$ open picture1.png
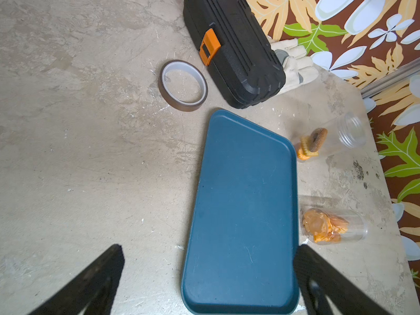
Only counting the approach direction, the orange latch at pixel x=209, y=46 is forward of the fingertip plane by 12.6in.
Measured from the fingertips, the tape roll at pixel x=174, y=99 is 10.0in away.
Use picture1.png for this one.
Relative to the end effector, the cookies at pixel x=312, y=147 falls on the right.
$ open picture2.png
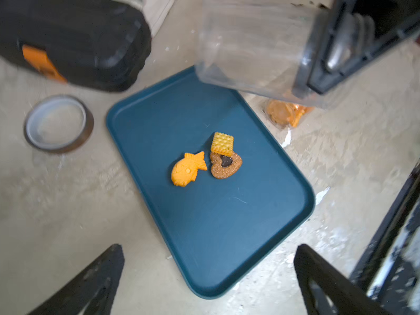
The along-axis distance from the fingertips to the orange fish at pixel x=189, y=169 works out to 6.4in.
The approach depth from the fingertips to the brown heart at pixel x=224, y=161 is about 7.0in.
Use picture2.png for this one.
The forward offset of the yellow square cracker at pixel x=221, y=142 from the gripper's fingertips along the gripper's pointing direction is 7.5in.
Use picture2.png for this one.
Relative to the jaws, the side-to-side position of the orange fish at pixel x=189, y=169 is 1.2in to the left.
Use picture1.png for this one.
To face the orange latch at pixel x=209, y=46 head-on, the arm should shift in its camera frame up.
